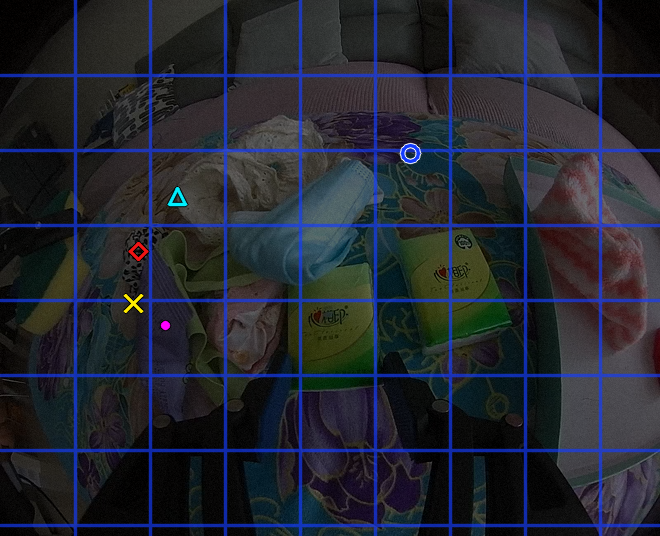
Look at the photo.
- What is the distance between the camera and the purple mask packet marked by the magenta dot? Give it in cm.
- 10.2 centimetres
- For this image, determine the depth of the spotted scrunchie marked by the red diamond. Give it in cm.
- 16.8 centimetres
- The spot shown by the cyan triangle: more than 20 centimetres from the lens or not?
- No
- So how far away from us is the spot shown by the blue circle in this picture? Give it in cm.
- 21.2 centimetres
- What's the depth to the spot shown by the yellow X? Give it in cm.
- 18.8 centimetres
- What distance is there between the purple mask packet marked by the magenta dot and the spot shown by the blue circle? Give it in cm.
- 24.1 centimetres
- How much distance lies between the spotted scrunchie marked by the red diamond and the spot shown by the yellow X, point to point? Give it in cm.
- 5.6 centimetres
